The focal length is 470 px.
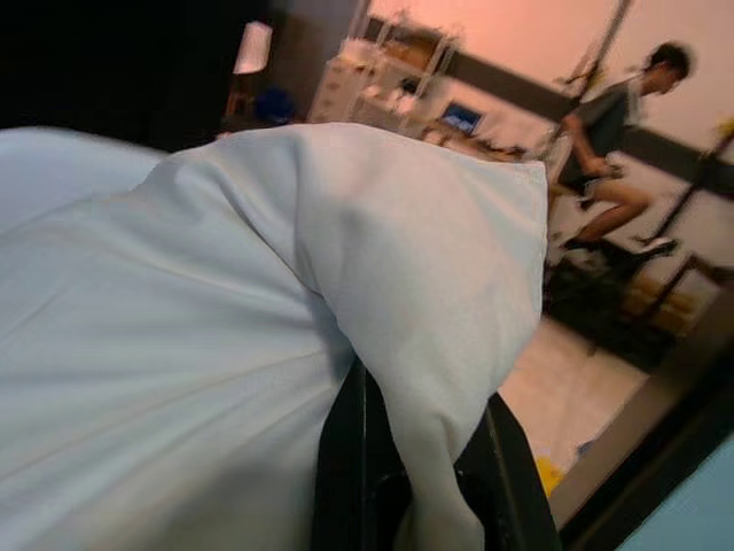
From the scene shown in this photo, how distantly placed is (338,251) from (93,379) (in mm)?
60

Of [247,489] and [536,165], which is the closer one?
[247,489]

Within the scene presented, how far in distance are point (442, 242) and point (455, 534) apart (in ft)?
0.150

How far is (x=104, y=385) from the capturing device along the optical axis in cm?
9.8

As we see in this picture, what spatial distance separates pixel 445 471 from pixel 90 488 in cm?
6.5

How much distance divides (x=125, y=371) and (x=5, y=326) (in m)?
0.037

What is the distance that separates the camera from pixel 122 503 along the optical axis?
0.265 feet

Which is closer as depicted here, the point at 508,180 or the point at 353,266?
the point at 353,266

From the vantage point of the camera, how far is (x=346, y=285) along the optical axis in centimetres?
8.6

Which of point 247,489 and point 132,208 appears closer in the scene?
point 247,489

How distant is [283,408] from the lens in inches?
3.62

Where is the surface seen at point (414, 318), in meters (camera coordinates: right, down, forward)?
(0.007, 0.007, 0.070)

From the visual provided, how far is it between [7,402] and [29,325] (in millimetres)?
19

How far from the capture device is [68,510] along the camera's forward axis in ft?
0.264

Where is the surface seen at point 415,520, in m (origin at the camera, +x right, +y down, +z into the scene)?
(0.007, 0.034, 0.063)

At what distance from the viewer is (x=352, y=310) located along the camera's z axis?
84 mm

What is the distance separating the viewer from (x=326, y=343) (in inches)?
3.93

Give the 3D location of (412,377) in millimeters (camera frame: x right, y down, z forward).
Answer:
(6, 15, 66)

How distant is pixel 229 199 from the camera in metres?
0.119

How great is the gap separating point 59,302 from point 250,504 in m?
0.069

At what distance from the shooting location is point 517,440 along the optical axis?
70 millimetres
